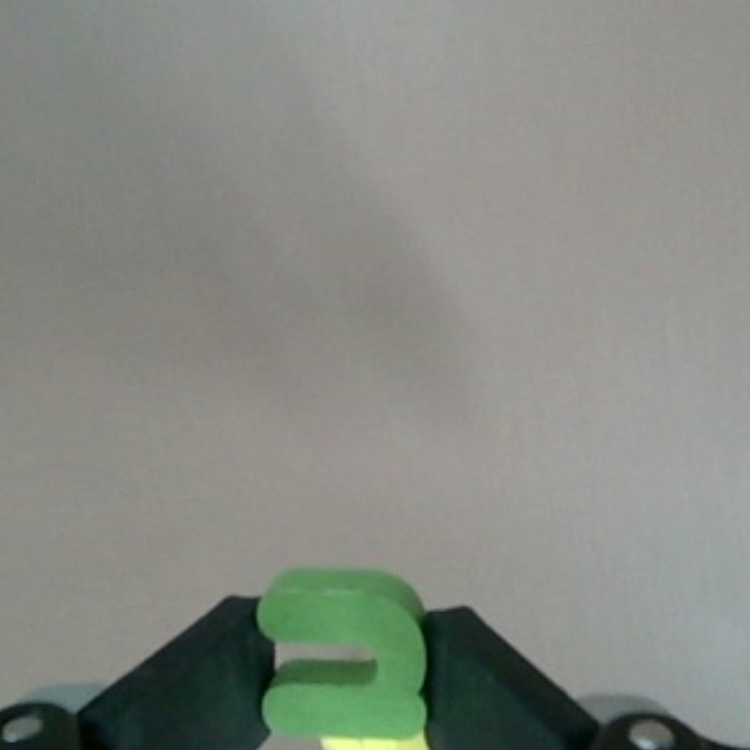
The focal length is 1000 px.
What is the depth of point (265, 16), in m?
0.236
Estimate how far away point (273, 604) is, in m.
0.143
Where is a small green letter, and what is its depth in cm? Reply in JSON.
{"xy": [366, 610], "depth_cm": 14.0}
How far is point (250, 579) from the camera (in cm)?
24.5
